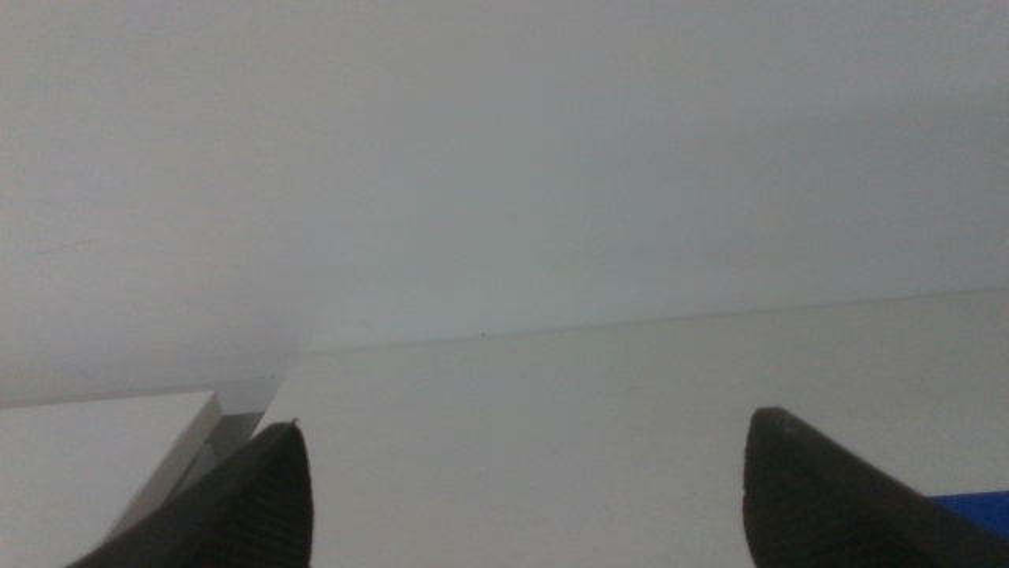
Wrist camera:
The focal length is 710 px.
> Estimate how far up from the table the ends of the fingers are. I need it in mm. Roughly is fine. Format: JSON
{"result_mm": 213}
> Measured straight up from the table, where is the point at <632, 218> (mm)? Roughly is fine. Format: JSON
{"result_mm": 99}
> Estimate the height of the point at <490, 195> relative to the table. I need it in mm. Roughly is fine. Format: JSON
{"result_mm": 133}
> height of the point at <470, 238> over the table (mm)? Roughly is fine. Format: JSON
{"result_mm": 96}
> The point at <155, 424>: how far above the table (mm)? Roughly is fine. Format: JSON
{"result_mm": 0}
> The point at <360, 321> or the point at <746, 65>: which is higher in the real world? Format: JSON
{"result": "point at <746, 65>"}
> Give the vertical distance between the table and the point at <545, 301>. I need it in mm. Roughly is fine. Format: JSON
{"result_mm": 28}
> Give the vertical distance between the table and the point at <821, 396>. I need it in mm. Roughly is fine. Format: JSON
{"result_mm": 0}
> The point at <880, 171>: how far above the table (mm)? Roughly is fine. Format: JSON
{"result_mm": 119}
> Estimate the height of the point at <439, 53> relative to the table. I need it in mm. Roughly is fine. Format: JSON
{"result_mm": 254}
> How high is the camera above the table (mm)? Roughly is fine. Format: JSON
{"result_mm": 283}
